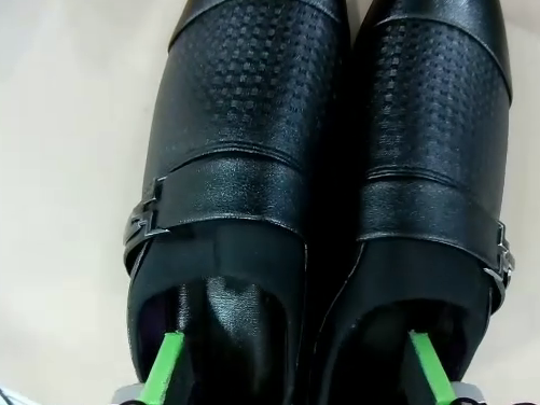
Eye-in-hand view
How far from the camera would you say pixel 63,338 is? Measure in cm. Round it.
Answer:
23 cm
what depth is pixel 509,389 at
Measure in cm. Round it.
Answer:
21 cm
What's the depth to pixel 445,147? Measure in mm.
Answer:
127 mm
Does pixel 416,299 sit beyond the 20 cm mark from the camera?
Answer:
nope
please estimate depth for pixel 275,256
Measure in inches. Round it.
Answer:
5 in
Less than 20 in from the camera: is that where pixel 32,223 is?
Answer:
yep
